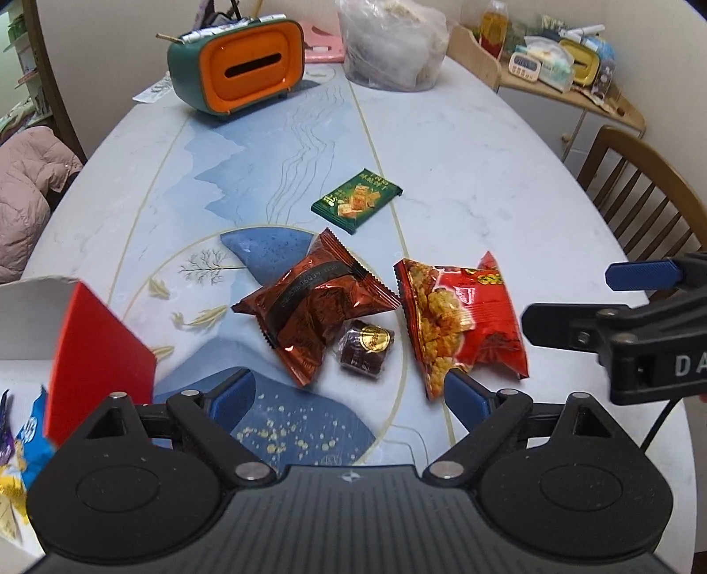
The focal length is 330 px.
how far away is the spot at 582,240 from the camera in this shot
Measure in millimeters.
=> 323
Compared with the spot at 322,54, is the spot at 303,534 closer to the camera?
=> yes
Does the spot at 164,280 lie farther from the camera than the spot at 328,202?
=> no
Camera-to-spot at 580,75 range? Measure in millimeters.
=> 629
